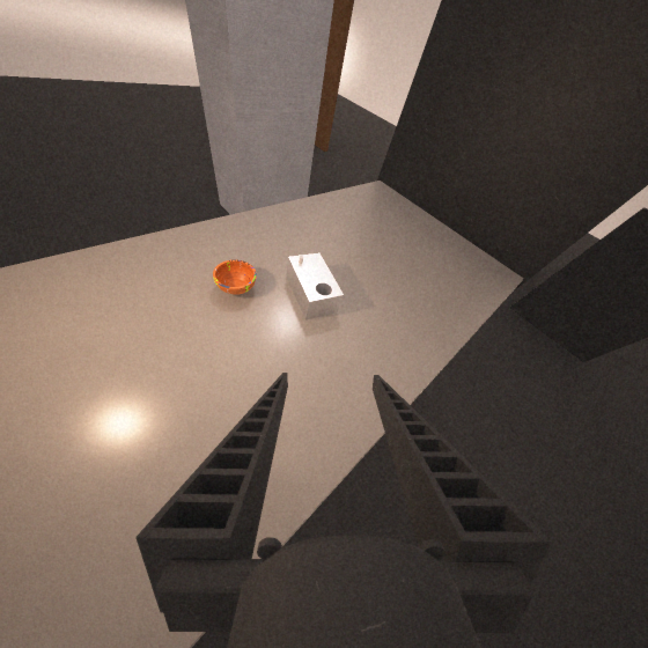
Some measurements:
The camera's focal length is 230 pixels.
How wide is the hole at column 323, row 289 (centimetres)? 3.5 centimetres
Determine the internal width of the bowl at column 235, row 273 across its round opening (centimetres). 7.4 centimetres
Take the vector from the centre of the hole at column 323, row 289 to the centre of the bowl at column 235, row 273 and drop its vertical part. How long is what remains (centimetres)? 18.3 centimetres
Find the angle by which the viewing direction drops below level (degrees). 54°
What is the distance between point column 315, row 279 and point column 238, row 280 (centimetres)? 17.2 centimetres
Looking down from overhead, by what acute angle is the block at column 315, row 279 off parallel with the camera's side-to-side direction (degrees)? 67°
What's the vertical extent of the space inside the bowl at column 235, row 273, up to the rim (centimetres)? 3.5 centimetres
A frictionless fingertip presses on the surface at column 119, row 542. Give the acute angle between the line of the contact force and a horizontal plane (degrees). 90°
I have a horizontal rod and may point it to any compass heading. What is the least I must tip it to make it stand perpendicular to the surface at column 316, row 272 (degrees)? 90°
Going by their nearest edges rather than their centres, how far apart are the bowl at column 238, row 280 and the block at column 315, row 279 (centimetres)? 7.2 centimetres
